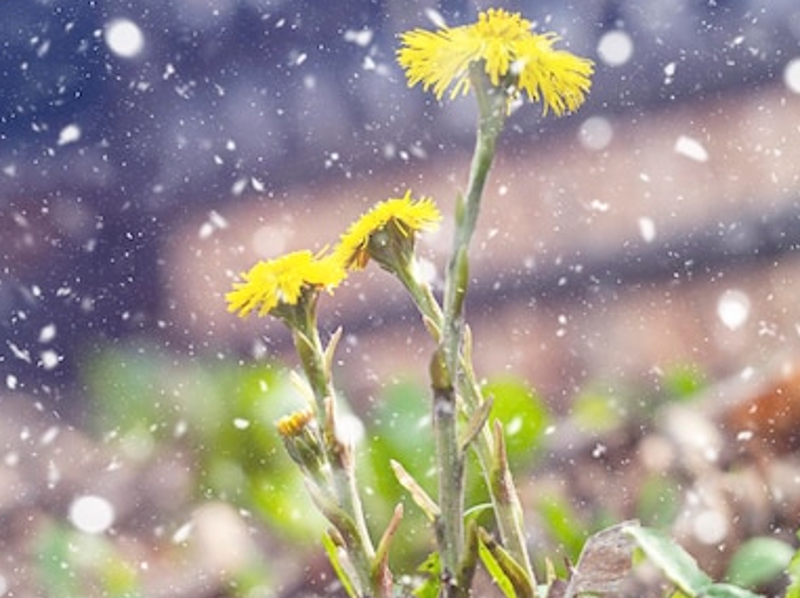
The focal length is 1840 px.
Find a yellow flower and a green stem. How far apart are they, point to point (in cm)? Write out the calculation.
Yellow flower: pixel (496, 59), depth ~ 28.2 cm
Green stem: pixel (452, 370), depth ~ 28.8 cm
Offset across the image ~ 4.8 cm
Depth offset = 28.8 - 28.2 = 0.6 cm
Total distance = sqrt(offset across the image**2 + depth offset**2) = sqrt(4.8**2 + 0.6**2) = 4.8 cm
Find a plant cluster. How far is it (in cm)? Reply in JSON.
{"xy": [454, 380], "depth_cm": 28.8}
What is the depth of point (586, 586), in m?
0.296
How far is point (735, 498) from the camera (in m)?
0.431
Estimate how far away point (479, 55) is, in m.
0.283
